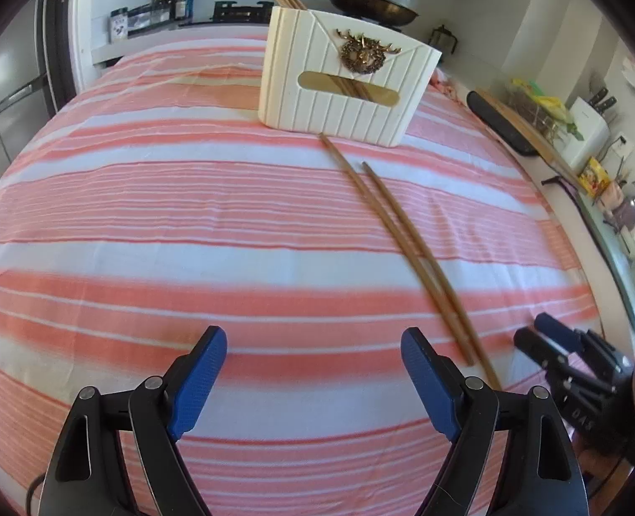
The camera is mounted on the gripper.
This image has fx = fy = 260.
**Question:** As seen in the photo, which lies farther from the camera: the white ribbed utensil holder at (348, 81) or the spot at (500, 345)?
**Answer:** The white ribbed utensil holder at (348, 81).

**Question:** Looking at this photo, is the spot at (361, 112) or the spot at (468, 362) farther from where the picture was taken?
**Answer:** My answer is the spot at (361, 112).

**Question:** Is the spot at (318, 442) further back in the scene than the spot at (373, 236)?
**Answer:** Nope

**Question:** What's the distance from my viewpoint to the spot at (91, 246)?
**Answer:** 123 millimeters from the camera.

